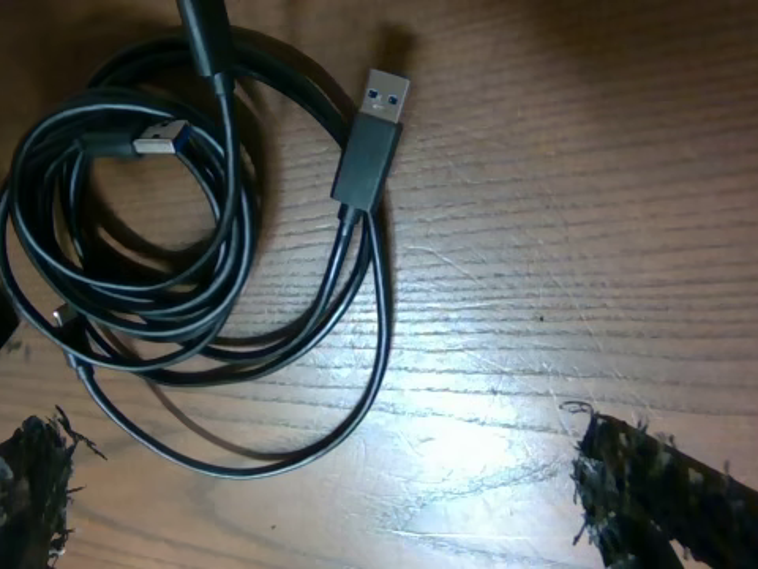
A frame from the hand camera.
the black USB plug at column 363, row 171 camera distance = 15.0 cm.
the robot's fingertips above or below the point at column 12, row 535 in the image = Above.
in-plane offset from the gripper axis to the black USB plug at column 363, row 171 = 1.5 cm right; 3.8 cm up.
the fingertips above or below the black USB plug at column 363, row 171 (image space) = Below.
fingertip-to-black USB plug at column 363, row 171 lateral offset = 1.5 cm right.
